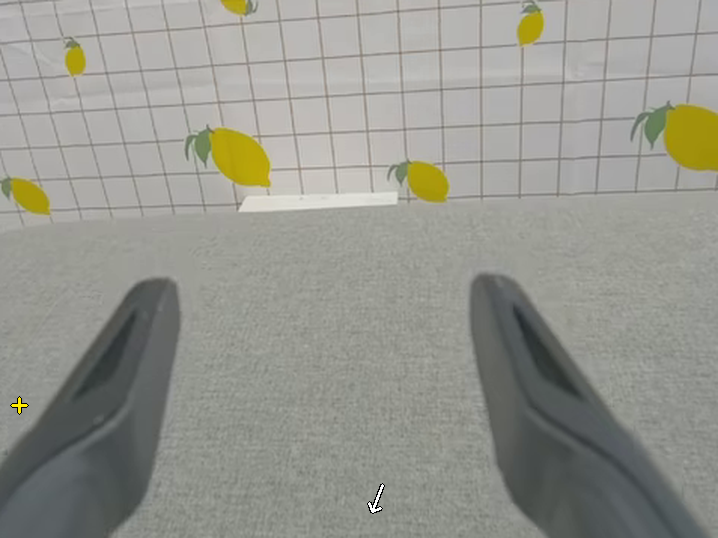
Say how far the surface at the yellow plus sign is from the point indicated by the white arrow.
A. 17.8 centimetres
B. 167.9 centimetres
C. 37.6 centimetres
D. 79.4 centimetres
A. 17.8 centimetres
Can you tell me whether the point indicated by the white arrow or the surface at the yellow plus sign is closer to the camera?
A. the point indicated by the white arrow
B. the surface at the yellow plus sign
A. the point indicated by the white arrow
